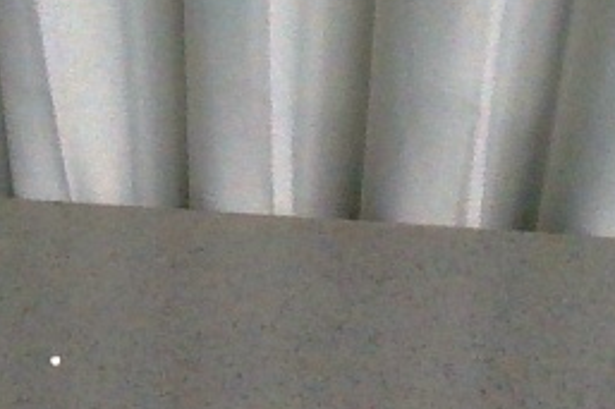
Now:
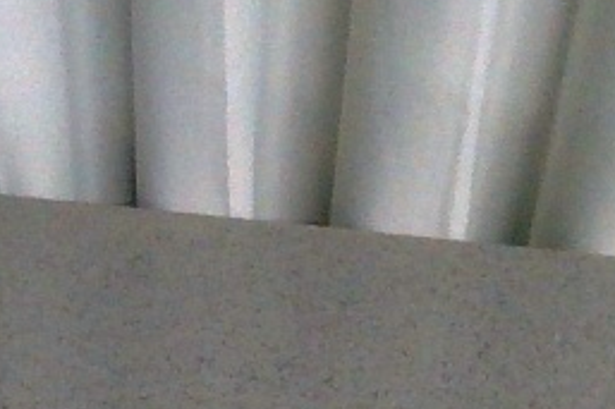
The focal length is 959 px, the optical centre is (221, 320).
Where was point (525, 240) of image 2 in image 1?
[533, 225]
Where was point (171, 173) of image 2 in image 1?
[221, 178]
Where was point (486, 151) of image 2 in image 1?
[496, 147]
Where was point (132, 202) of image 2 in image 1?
[187, 205]
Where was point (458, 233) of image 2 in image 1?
[474, 221]
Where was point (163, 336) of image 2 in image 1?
[226, 309]
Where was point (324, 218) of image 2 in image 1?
[355, 213]
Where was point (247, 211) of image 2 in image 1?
[289, 209]
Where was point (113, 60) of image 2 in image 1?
[169, 80]
